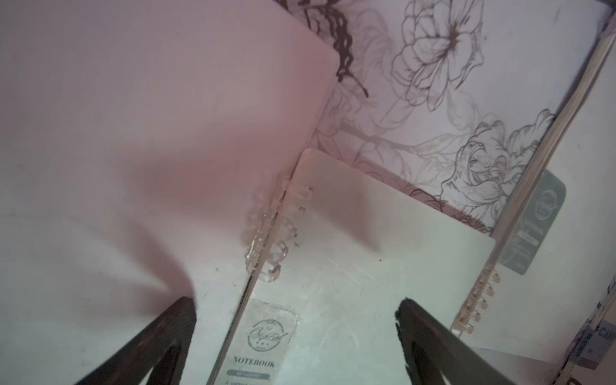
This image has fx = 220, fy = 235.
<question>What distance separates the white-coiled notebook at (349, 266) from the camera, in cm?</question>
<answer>12.3 cm</answer>
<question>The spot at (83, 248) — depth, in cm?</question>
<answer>7.9 cm</answer>
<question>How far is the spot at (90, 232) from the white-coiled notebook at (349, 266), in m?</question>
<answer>0.117 m</answer>
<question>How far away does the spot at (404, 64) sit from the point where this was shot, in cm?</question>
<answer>10.6 cm</answer>
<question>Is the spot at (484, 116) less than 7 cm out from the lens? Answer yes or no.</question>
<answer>no</answer>
